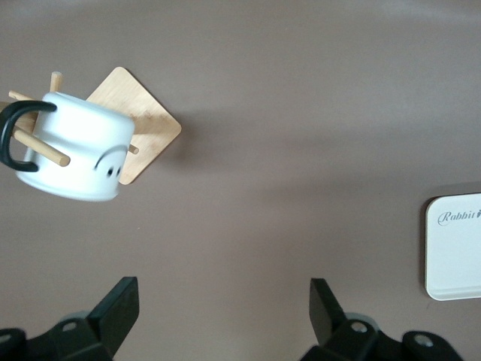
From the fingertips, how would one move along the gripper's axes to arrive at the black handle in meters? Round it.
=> left 0.18 metres, up 0.12 metres and forward 0.09 metres
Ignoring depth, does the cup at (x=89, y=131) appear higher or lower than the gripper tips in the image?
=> higher
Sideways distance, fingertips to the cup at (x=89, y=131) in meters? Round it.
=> left 0.14 metres
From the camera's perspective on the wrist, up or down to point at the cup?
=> up
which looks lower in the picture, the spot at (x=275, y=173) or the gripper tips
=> the gripper tips
